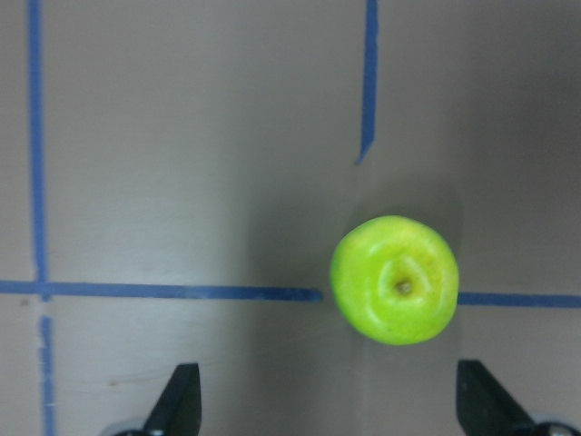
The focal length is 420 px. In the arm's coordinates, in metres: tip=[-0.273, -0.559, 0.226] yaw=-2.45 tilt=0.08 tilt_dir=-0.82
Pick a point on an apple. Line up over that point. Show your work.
Apple: pixel (394, 268)
Where the gripper would land: (312, 286)
Gap right in the picture ≈ 0.051 m
Gap up in the picture ≈ 0.022 m
Picture right, in the arm's axes = (cos(yaw), sin(yaw)) = (cos(-2.45), sin(-2.45)) = (-0.770, -0.638)
Picture up, in the arm's axes = (-sin(yaw), cos(yaw)) = (0.638, -0.770)
Move = gap right × picture right + gap up × picture up = 0.051 × (-0.770, -0.638) + 0.022 × (0.638, -0.770) = (-0.025, -0.049) m
New position = tip + move = (-0.273, -0.559) + (-0.025, -0.049) = (-0.298, -0.608) m
Length of the move = √((-0.025)² + (-0.049)²) = 0.055 m
Lined up already (within 0.02 m)? 0.055 ≥ 0.02, so no
